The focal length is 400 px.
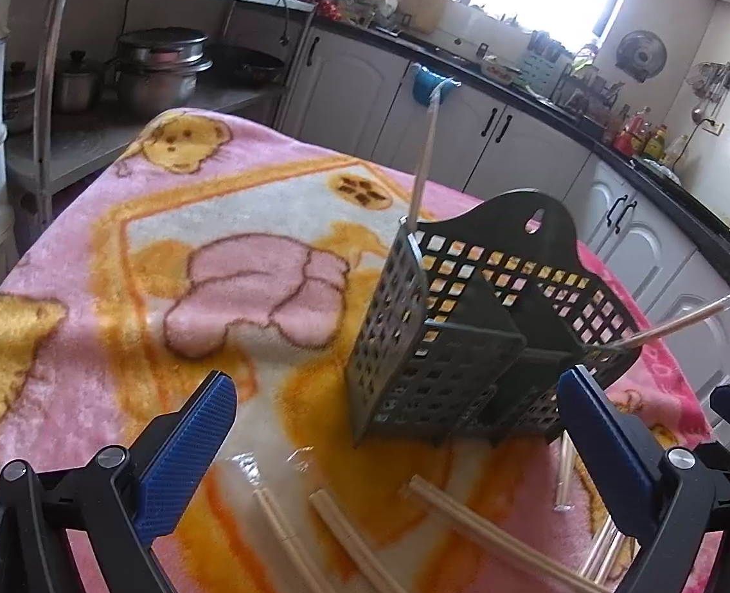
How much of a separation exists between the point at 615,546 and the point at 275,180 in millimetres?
515

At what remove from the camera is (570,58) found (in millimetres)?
1574

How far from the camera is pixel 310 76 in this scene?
140.7 cm

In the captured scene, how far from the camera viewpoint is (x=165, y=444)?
0.075 metres

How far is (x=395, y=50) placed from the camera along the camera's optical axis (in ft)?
4.235

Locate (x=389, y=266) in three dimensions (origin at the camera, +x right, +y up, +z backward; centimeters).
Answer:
(1.5, 1.8, -23.3)

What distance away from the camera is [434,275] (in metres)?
0.248

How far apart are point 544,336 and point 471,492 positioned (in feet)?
0.377

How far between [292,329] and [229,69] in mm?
1220

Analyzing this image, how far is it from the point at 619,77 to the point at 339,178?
76.94 inches

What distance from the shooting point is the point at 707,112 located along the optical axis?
1.220m

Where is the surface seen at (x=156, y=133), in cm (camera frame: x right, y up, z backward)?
(-28.0, 20.8, -44.1)

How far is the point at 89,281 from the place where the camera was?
24.9 cm

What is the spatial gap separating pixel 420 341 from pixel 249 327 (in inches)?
5.30

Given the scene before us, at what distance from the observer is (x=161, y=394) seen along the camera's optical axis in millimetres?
216

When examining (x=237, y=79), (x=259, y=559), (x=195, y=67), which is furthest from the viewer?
(x=237, y=79)

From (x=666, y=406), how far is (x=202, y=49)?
1.123m

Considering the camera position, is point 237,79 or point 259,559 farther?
point 237,79

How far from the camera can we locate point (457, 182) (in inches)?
61.35

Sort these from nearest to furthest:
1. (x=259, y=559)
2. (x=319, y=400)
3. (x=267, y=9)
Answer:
(x=259, y=559) → (x=319, y=400) → (x=267, y=9)

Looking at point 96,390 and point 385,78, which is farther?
point 385,78

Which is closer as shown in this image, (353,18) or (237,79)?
(237,79)

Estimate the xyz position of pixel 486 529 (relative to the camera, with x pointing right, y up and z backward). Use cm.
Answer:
(7.3, -14.9, -21.1)
